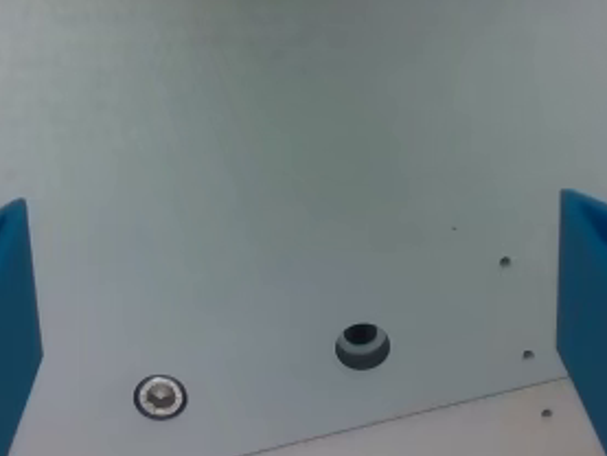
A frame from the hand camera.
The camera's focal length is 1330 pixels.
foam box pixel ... no foam box in this image
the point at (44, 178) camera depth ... 16.4 inches
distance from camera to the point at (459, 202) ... 16.7 inches
